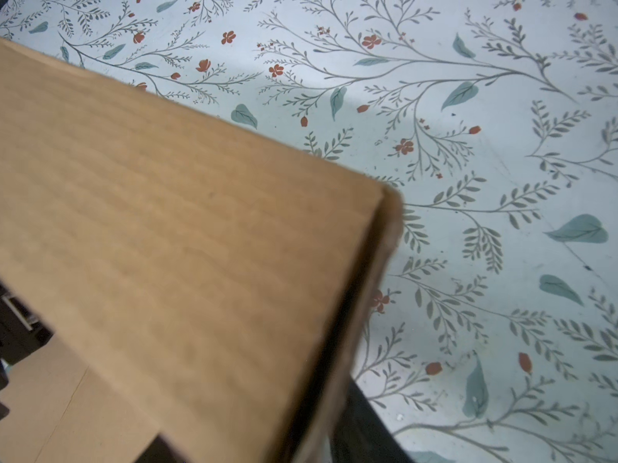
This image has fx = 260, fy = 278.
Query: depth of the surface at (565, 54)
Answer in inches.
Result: Close to 8.9 inches.
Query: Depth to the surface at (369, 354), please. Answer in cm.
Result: Estimated at 18.0 centimetres.
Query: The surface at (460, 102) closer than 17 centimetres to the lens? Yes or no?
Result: no
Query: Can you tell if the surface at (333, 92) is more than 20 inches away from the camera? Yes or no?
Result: no
